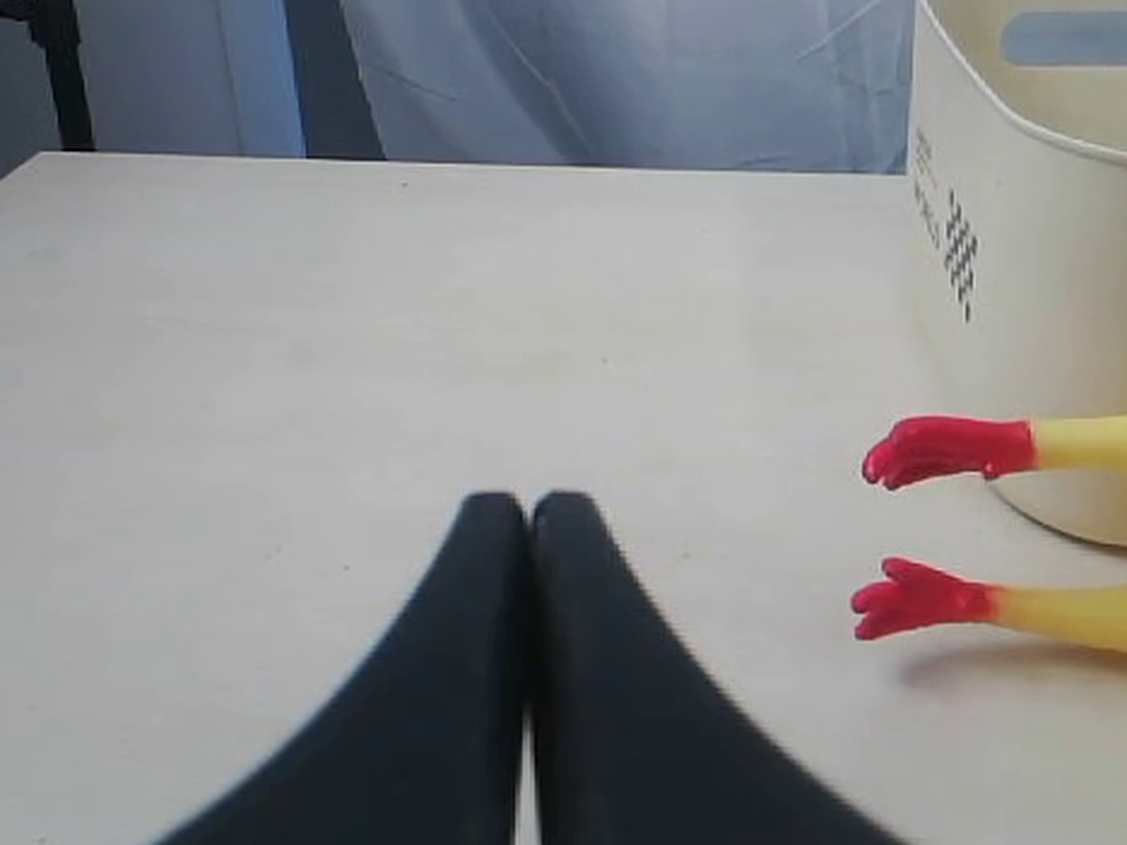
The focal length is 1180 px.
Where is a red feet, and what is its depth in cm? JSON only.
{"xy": [921, 595], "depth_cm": 34.5}
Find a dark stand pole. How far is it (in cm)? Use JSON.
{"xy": [49, 10], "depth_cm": 80.6}
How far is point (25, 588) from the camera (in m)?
0.403
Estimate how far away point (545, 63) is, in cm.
91.5
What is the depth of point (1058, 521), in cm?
39.8
